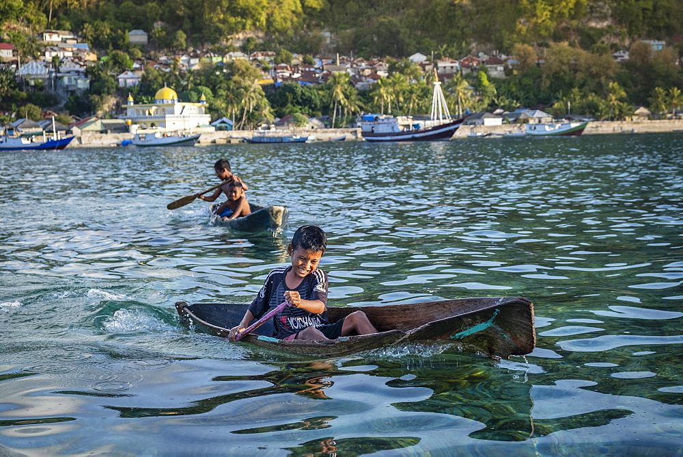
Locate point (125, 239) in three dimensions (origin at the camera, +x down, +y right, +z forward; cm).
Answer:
(20, -411, 1414)

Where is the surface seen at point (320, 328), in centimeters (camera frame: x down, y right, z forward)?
(89, -19, 664)

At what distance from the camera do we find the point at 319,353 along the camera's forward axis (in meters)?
6.29

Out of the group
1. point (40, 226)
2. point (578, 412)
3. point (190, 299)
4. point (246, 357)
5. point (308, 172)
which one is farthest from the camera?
point (308, 172)

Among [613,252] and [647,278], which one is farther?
[613,252]

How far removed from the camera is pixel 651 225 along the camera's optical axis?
1383 centimetres

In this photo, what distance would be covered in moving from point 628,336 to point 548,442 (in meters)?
2.66

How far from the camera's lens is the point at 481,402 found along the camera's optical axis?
539 cm

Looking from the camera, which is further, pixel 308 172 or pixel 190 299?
pixel 308 172

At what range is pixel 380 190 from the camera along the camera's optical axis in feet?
76.0

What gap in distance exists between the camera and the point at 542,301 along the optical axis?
841 cm

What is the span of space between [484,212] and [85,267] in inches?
358

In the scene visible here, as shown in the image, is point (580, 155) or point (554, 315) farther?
point (580, 155)

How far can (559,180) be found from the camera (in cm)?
2484

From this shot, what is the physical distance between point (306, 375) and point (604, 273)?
527 cm

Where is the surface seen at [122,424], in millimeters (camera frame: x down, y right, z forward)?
(1340, -1499, 5098)

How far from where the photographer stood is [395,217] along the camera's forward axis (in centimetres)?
1639

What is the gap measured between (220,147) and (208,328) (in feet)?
217

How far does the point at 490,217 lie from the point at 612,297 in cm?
744

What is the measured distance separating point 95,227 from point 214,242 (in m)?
3.78

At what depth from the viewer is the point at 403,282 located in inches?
380

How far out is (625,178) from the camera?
971 inches

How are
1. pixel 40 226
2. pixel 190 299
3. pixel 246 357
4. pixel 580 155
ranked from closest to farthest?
pixel 246 357
pixel 190 299
pixel 40 226
pixel 580 155
